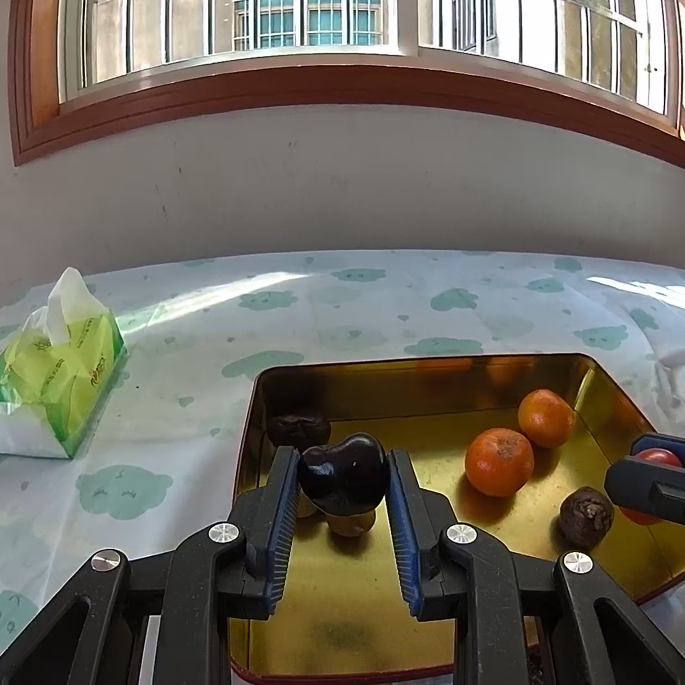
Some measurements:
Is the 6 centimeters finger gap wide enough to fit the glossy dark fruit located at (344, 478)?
yes
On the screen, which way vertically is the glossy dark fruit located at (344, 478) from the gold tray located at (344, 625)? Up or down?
up
